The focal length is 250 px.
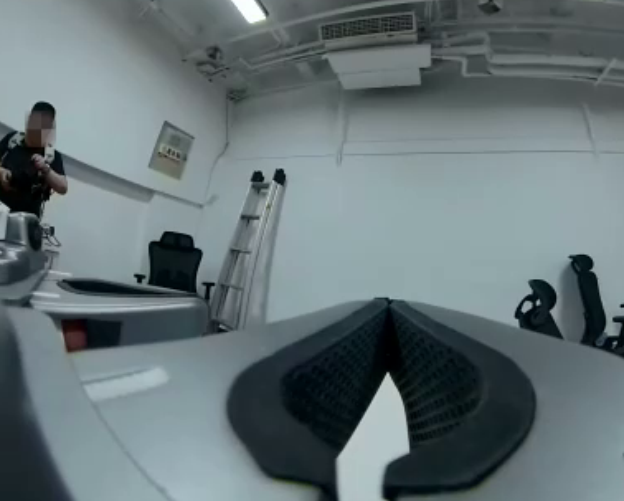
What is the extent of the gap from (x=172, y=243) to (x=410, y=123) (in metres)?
12.24

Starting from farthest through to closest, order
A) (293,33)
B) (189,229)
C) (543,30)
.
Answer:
(189,229) → (293,33) → (543,30)

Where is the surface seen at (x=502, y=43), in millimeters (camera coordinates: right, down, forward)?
(7903, -8711, 6630)

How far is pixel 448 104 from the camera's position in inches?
360.94

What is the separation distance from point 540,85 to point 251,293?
1703.7 centimetres

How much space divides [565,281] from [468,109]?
834.0cm

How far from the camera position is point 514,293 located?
24.857 ft

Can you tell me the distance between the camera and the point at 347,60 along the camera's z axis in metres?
8.76

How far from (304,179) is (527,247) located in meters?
10.26

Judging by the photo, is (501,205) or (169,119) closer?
(501,205)

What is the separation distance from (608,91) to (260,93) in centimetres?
1937.5

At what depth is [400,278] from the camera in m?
9.72

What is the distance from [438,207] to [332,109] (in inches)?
298.92

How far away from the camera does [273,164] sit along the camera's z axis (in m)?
13.38

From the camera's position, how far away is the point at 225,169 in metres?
14.99

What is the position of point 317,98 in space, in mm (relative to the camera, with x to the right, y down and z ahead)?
(-2, -8264, 12623)

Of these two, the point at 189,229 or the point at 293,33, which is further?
the point at 189,229

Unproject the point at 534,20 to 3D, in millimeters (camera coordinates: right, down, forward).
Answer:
(8287, -8695, 4884)

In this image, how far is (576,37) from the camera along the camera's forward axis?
15.306 feet

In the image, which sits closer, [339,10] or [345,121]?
[339,10]

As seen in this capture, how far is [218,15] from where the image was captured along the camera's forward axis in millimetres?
9281

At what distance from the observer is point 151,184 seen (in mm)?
12384

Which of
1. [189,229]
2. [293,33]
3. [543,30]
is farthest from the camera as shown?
[189,229]
